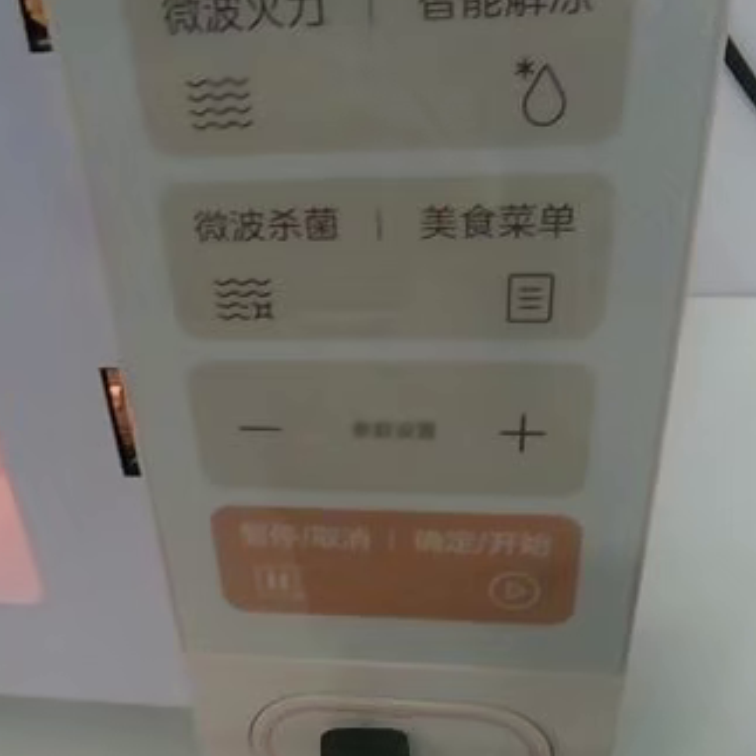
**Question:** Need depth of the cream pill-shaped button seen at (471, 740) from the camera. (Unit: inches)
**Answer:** Approximately 6.8 in.

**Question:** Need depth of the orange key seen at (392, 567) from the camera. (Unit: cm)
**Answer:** It's roughly 15.2 cm from the lens.

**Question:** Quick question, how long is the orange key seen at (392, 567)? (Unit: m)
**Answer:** Around 0.060 m long.

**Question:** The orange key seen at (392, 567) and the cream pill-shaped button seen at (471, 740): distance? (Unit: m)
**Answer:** It comes to 0.044 m.

